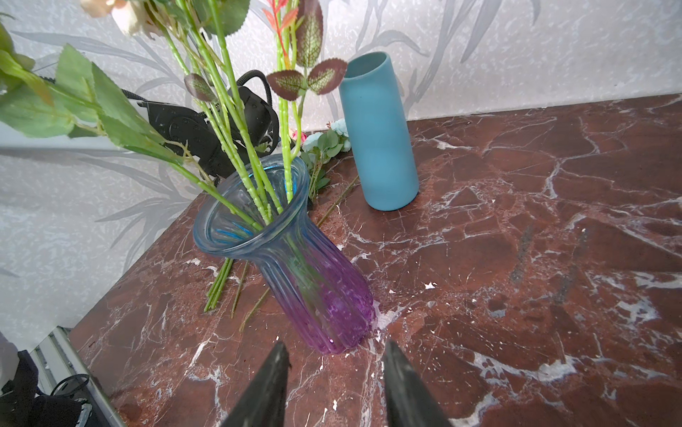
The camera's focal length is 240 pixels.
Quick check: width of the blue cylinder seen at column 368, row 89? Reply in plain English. The blue cylinder seen at column 368, row 89 is roughly 8.3 centimetres across.
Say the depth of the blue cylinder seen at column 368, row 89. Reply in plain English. From the lens, the blue cylinder seen at column 368, row 89 is about 29.4 centimetres away.
